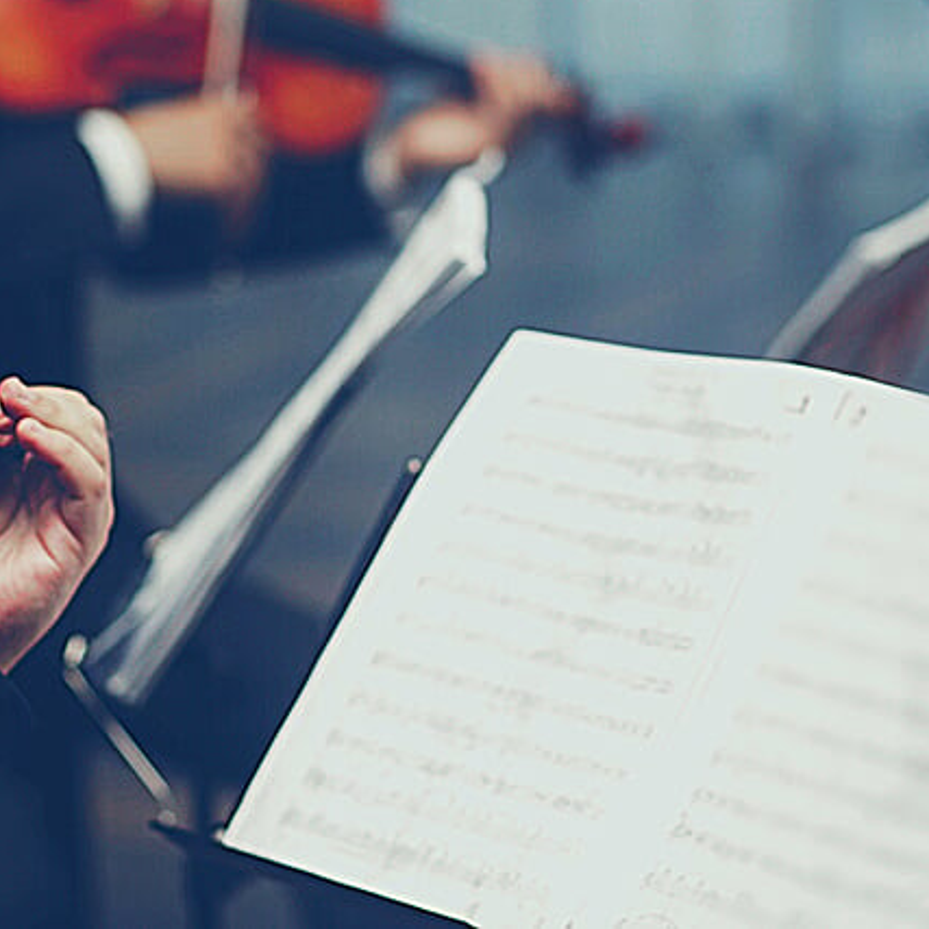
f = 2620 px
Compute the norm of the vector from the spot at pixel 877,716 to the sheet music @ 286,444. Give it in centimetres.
Approximately 33.7 cm
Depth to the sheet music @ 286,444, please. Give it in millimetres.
Approximately 1308 mm
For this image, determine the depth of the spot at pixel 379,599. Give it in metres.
Approximately 1.188 m
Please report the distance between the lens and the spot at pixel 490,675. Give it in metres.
Approximately 1.148 m
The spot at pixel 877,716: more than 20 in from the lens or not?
Yep
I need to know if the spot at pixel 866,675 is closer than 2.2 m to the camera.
Yep
